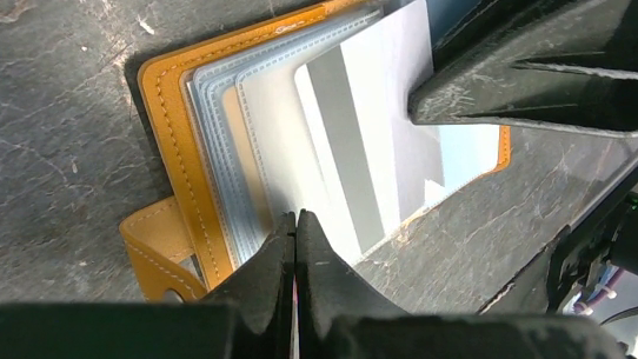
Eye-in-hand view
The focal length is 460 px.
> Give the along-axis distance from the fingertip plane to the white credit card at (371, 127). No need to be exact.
Projected onto the approach axis, the distance from the fingertips to the white credit card at (371, 127) comes to 3 centimetres.
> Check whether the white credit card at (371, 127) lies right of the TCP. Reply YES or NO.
YES.
